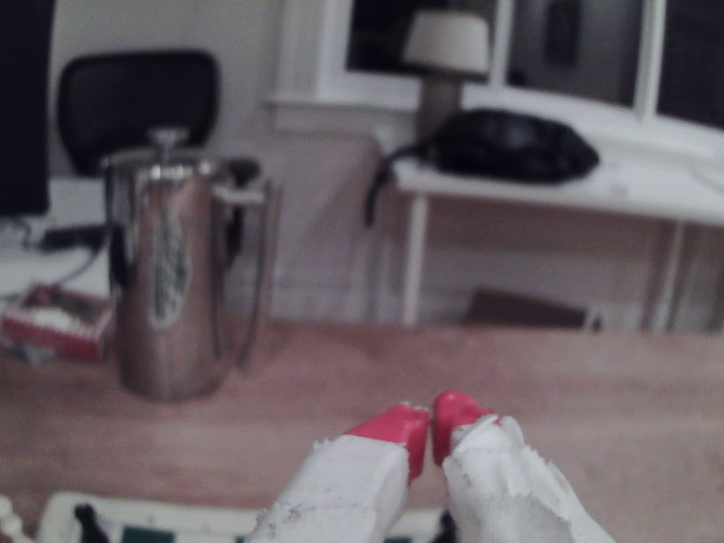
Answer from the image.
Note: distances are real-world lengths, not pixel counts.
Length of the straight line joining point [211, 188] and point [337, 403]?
Approx. 0.19 m.
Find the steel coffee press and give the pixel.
[175, 281]
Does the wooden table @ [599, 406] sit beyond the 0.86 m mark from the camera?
No.
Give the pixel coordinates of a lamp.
[445, 57]
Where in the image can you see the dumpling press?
Not in this picture.
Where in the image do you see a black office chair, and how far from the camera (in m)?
[140, 99], 1.52 m
